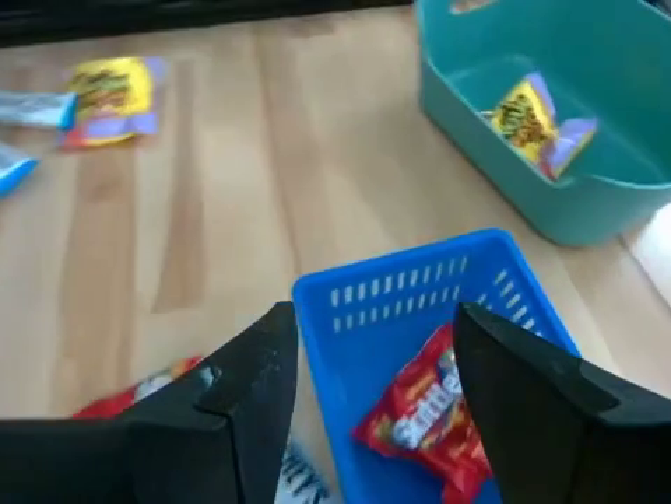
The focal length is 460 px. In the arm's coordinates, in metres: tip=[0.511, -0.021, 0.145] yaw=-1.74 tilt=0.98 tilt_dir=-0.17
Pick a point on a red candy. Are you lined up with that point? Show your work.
Red candy: pixel (424, 406)
Spot straight below the gripper: (367, 451)
Offset right in the picture ≈ 0.028 m
Offset up in the picture ≈ 0.019 m
Picture right, in the arm's axes = (cos(yaw), sin(yaw)) = (cos(-1.74), sin(-1.74)) = (-0.168, -0.986)
Picture up, in the arm's axes = (-sin(yaw), cos(yaw)) = (0.986, -0.168)
Move = offset right × picture right + offset up × picture up = 0.028 × (-0.168, -0.986) + 0.019 × (0.986, -0.168) = (0.014, -0.031) m
Goal = tip + move = (0.511, -0.021) + (0.014, -0.031) = (0.525, -0.052) m
Length of the move = √(0.014² + (-0.031)²) = 0.034 m
Lined up (within 0.02 m)? 0.034 ≥ 0.02, so no
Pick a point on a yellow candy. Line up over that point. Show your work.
Yellow candy: pixel (530, 119)
Spot straight below the gripper: (367, 451)
Offset right in the picture ≈ 0.119 m
Offset up in the picture ≈ 0.208 m
Picture right, in the arm's axes = (cos(yaw), sin(yaw)) = (cos(-1.74), sin(-1.74)) = (-0.168, -0.986)
Picture up, in the arm's axes = (-sin(yaw), cos(yaw)) = (0.986, -0.168)
Move = offset right × picture right + offset up × picture up = 0.119 × (-0.168, -0.986) + 0.208 × (0.986, -0.168) = (0.185, -0.152) m
Goal = tip + move = (0.511, -0.021) + (0.185, -0.152) = (0.696, -0.173) m
Length of the move = √(0.185² + (-0.152)²) = 0.239 m
Lined up to begin with (within 0.02 m)? 0.239 ≥ 0.02, so no
